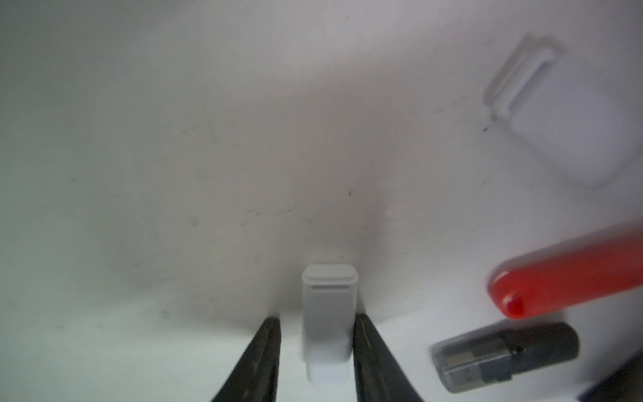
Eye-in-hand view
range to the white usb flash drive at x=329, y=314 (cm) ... 7.9
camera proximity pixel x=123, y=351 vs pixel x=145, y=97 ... pixel x=145, y=97
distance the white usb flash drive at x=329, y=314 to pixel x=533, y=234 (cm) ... 7.2
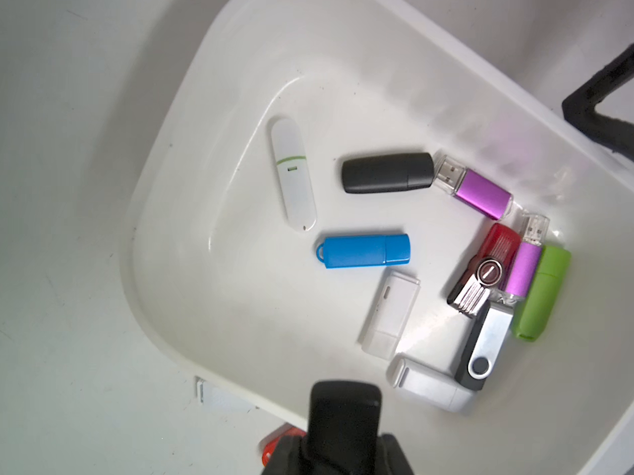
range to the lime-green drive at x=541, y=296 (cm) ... 20.0
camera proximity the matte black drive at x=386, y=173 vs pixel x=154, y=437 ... matte black drive at x=386, y=173
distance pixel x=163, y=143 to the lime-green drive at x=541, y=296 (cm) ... 21.9
